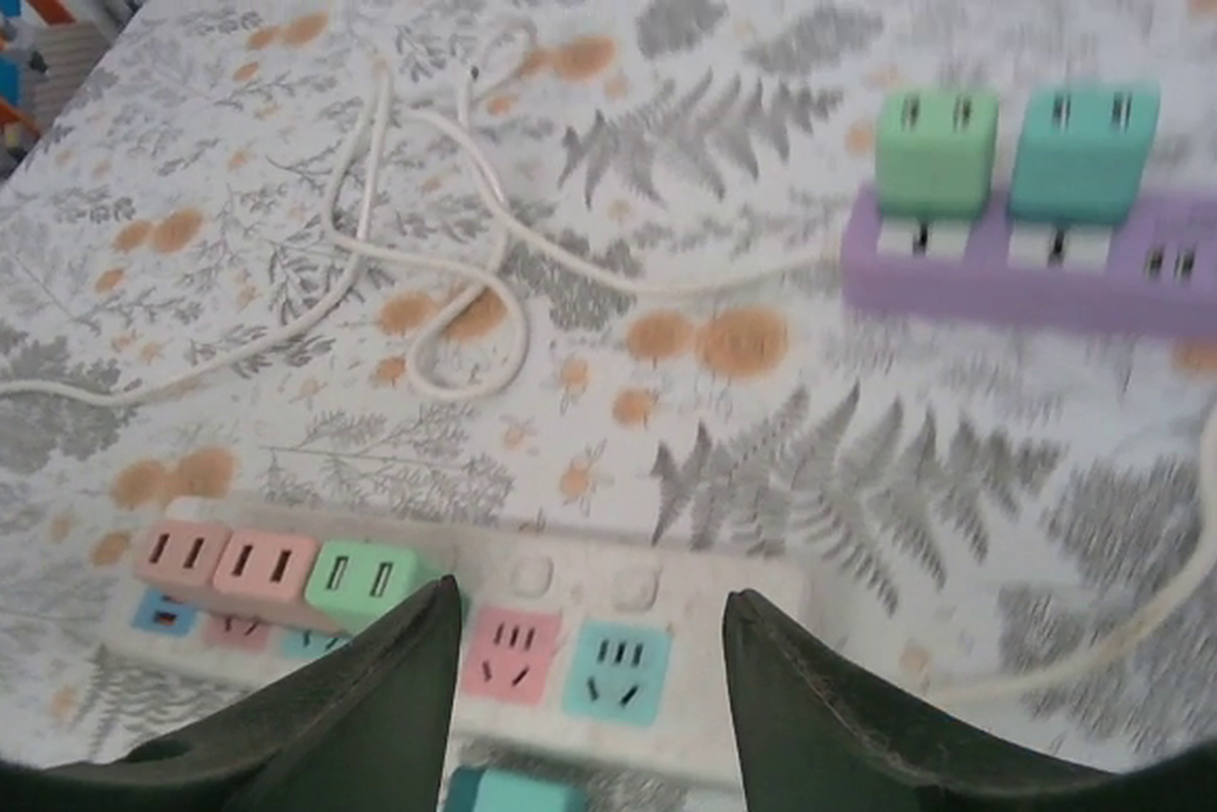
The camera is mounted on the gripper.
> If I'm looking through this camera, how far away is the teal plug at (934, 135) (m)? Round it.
0.30 m or so.
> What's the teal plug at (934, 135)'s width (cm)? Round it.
Close to 4 cm.
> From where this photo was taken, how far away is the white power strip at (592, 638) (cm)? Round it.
Its depth is about 29 cm.
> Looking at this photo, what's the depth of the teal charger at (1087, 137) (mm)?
Somewhere near 276 mm.
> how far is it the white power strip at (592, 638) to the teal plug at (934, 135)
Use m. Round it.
Somewhere around 0.22 m.
